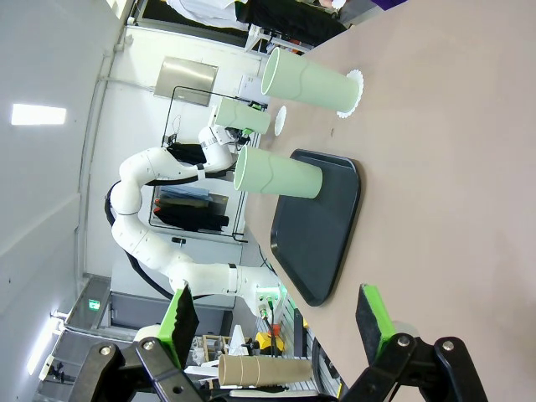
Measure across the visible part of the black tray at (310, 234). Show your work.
Actual span ≈ 26.3 cm
Edges: (295, 285), (330, 155)
Span in the image = √((330 − 295)² + (285 − 155)²) = 135 px
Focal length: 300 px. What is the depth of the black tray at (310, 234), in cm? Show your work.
Depth = focal length × actual span ÷ span in the image = 300 × 26.3 ÷ 135 = 58.4 cm
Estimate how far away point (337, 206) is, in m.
0.511
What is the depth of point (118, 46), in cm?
346.7
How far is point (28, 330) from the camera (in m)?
2.243
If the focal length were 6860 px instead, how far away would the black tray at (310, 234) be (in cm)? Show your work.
Depth = focal length × actual span ÷ span in the image = 6860 × 26.3 ÷ 135 = 1336.4 cm
